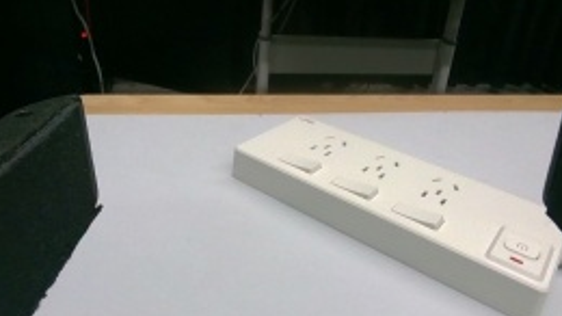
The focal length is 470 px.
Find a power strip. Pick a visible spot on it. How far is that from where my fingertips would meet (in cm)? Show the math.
Where the fingertips would meet: at (327, 143), depth ~ 11.2 cm
Power strip: at (461, 230), depth ~ 27.5 cm
Ahead = object depth - fingertip depth = 27.5 - 11.2 = 16.3 cm
Right of the fingertips ~ 9.4 cm
Down from the fingertips ~ 5.4 cm
Distance = sqrt(ahead**2 + right**2 + down**2) = sqrt(16.3**2 + 9.4**2 + 5.4**2) = 19.6 cm
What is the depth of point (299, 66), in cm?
192.1
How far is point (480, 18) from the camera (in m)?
2.436
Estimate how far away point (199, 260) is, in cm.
26.9
